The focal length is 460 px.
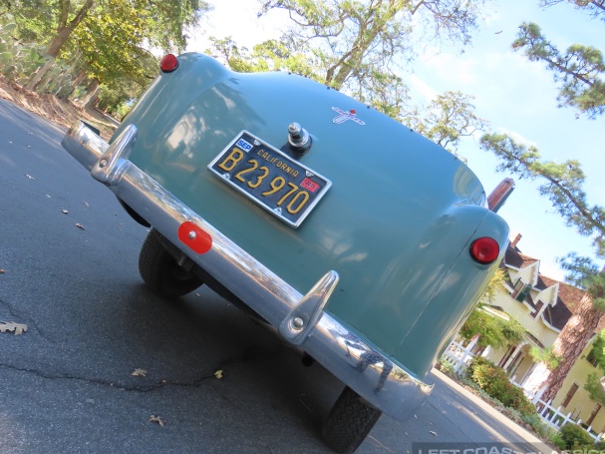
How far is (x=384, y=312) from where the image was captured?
2049 millimetres

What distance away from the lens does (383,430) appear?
3.73 m

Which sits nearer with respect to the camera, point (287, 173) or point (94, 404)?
point (94, 404)

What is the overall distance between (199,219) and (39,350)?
926mm

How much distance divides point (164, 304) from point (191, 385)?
3.46ft

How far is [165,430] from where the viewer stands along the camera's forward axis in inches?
78.9

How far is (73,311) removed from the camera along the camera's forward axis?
2605mm

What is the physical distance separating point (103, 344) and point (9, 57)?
456 inches

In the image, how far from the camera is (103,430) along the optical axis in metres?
1.79

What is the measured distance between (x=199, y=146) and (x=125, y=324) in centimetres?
118

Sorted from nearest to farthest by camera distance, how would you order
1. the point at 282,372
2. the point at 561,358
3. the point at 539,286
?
the point at 282,372 → the point at 561,358 → the point at 539,286

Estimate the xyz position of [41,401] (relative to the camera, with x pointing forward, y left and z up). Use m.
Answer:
(1.77, 1.00, -0.67)

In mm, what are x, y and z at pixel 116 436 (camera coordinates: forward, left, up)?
(1798, 724, -813)

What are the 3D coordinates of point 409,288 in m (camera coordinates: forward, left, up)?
(2.07, -0.47, -0.27)

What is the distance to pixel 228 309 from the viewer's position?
4312mm

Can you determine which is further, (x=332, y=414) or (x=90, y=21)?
(x=90, y=21)

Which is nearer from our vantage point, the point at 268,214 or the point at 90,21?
the point at 268,214

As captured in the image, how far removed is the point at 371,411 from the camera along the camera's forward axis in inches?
96.1

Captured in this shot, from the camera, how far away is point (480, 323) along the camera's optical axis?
16.9m

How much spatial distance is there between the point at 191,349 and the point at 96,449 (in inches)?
49.3

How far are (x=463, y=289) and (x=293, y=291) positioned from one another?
762 mm

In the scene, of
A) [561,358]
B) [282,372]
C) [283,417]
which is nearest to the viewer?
[283,417]

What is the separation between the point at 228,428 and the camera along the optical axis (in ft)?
7.50
